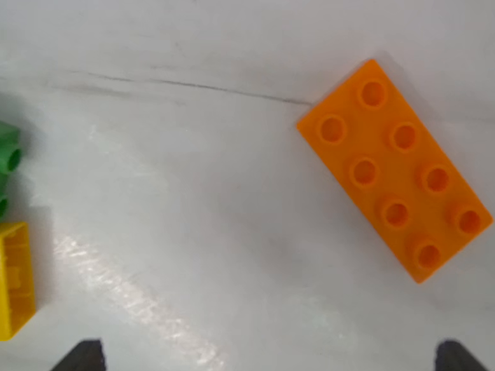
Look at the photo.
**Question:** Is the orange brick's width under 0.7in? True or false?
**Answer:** False.

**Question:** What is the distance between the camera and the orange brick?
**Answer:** About 5.3in.

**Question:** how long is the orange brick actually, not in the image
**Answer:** About 2.5in.

